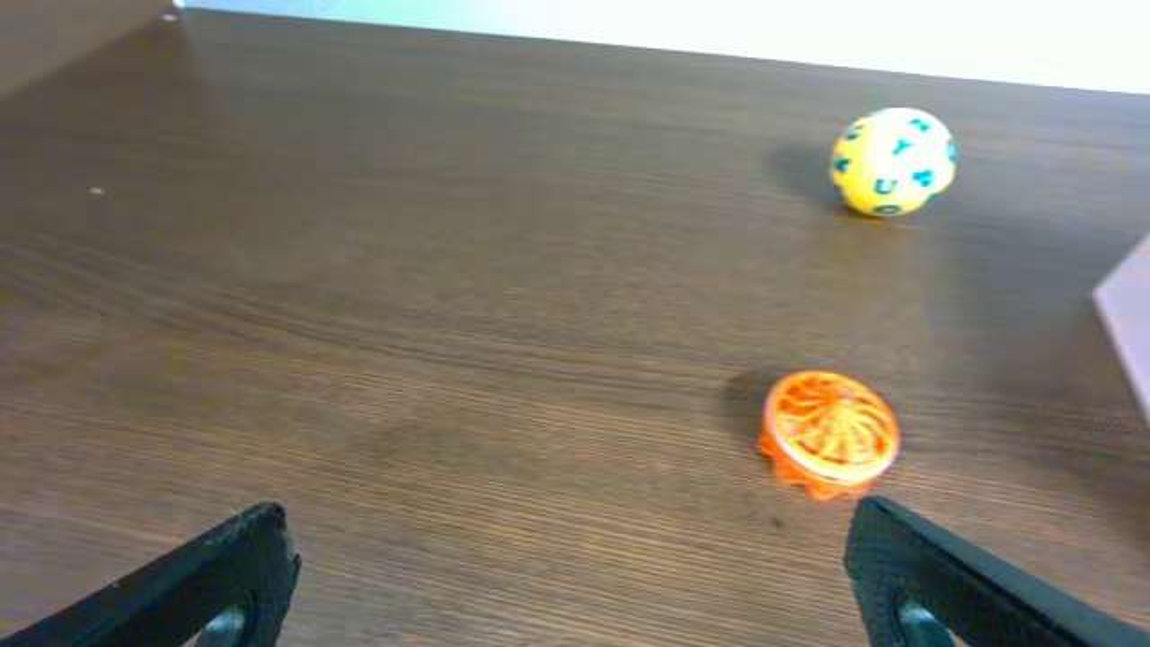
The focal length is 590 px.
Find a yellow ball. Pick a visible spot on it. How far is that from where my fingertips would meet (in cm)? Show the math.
Where the fingertips would meet: at (571, 531), depth ≈ 9.5 cm
Yellow ball: at (892, 159), depth ≈ 33.4 cm
Forward = object depth - fingertip depth = 33.4 - 9.5 = 23.9 cm
Right of the fingertips ≈ 18.2 cm
Down from the fingertips ≈ -13.0 cm
Distance = √(forward² + right² + down²) = √(23.9² + 18.2² + (-13.0)²) = 32.7 cm
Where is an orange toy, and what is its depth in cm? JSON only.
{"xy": [829, 441], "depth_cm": 23.4}
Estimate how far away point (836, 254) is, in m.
0.354
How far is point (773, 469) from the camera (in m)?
0.253
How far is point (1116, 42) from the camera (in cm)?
49.4
